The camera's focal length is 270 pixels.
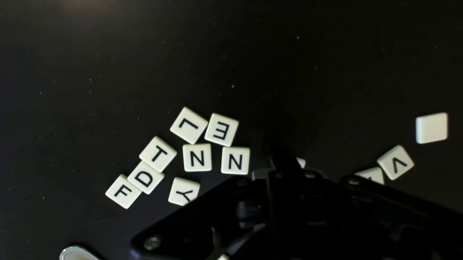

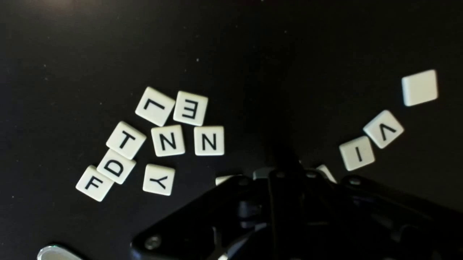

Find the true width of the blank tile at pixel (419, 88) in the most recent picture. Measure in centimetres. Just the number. 2.1
